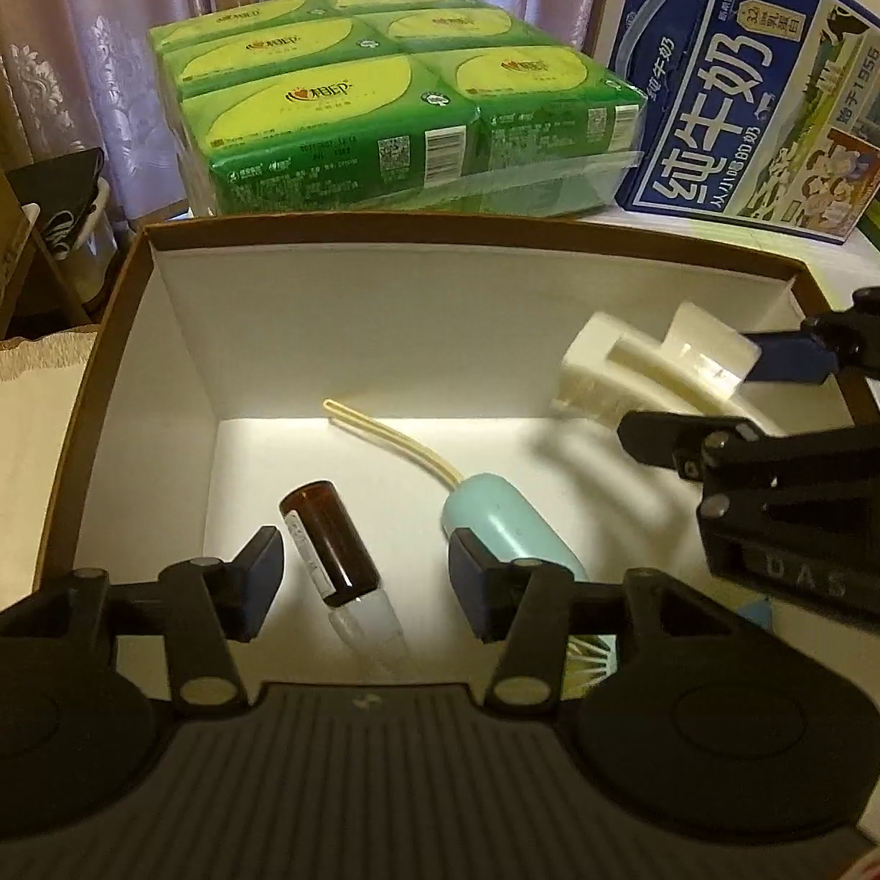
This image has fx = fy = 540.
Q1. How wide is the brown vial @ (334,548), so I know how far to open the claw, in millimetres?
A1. 23 mm

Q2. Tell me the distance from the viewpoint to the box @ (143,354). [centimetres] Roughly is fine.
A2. 15 cm

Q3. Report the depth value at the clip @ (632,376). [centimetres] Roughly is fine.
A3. 16 cm

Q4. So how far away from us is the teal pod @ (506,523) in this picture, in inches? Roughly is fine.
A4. 8 in

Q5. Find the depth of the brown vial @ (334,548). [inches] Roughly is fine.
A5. 7 in

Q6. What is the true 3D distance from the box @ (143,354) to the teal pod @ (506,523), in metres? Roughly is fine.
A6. 0.14 m

